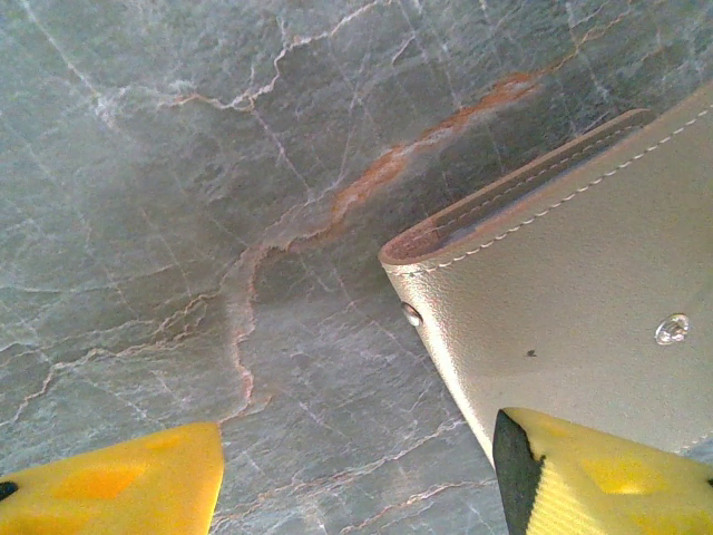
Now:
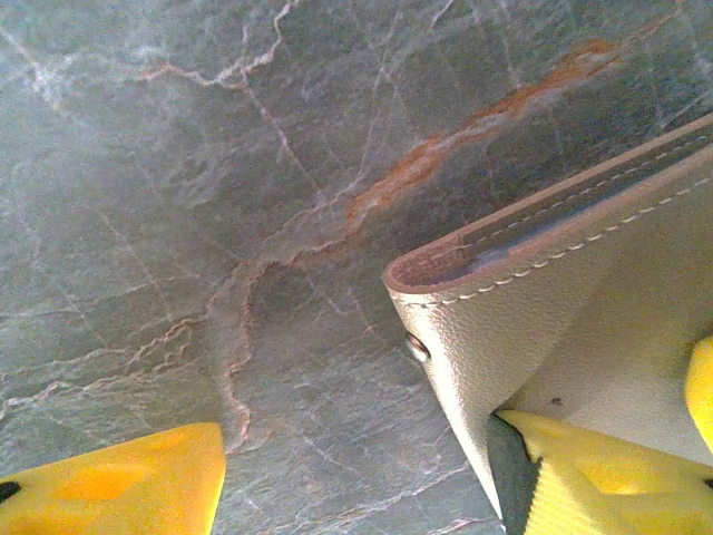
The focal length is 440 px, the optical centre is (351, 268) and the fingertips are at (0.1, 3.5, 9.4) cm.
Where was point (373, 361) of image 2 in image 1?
[356, 332]
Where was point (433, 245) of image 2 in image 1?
[414, 229]
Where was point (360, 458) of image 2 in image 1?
[347, 422]
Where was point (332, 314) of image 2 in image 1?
[321, 291]
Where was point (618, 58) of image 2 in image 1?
[536, 86]
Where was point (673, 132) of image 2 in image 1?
[594, 130]
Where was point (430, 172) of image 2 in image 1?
[396, 174]
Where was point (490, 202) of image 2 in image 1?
[445, 197]
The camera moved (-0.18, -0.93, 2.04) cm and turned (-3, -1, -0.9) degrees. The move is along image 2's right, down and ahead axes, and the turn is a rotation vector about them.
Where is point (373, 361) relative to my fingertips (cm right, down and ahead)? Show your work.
Match in image 1: (356, 332)
Lens distortion: small
With the camera's turn undone = (356, 332) rotated by (3, 1, 0.9) degrees = (363, 309)
Shift in y = 309 - 361 = -52 px
Pixels from centre = 309 - 268 = 41 px
Depth = (focal length × move down - pixels from centre × move ahead) / shift = (440 × (-0.93) - 41 × 2.04) / (-52) = (-409.2 - 83.64) / (-52) = -492.84 / (-52) = 9.5 cm
Right of the camera = (x - centre x) × depth / focal length = (373 - 351) × 9.5 / 440 = 0.5 cm
Down from the camera = (y - centre y) × depth / focal length = (361 - 268) × 9.5 / 440 = 2.0 cm
Offset = (right, down, depth) - fingertips = (0.5, 2.0, 9.5) - (0.1, 3.5, 9.4) = (0.4, -1.5, 0.1) cm
Between the fingers? maybe
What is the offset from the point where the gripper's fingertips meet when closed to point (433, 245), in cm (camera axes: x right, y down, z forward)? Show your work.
Match in image 1: (414, 229)
Lens distortion: small
With the camera's turn undone = (414, 229) rotated by (3, 1, 0.9) degrees = (423, 207)
Shift in y = 207 - 245 = -38 px
Pixels from centre = 207 - 268 = -61 px
Depth = (focal length × move down - pixels from centre × move ahead) / shift = (440 × (-0.93) - (-61) × 2.04) / (-38) = (-409.2 - (-124.44)) / (-38) = -284.76 / (-38) = 7.5 cm
Right of the camera = (x - centre x) × depth / focal length = (433 - 351) × 7.5 / 440 = 1.4 cm
Down from the camera = (y - centre y) × depth / focal length = (245 - 268) × 7.5 / 440 = -0.4 cm
Offset = (right, down, depth) - fingertips = (1.4, -0.4, 7.5) - (0.1, 3.5, 9.4) = (1.3, -3.9, -1.9) cm
Between the fingers? no
